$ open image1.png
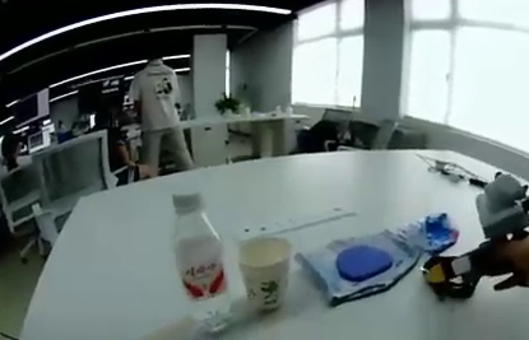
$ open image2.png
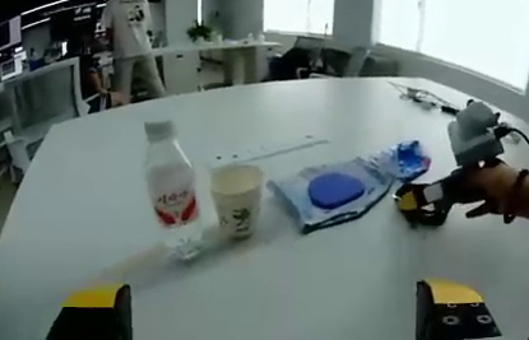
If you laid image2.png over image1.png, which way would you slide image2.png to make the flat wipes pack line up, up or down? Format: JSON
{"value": "down"}
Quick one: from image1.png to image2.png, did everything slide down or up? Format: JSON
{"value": "up"}
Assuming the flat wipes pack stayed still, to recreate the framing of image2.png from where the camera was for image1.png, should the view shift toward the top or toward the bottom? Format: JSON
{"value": "toward the bottom"}
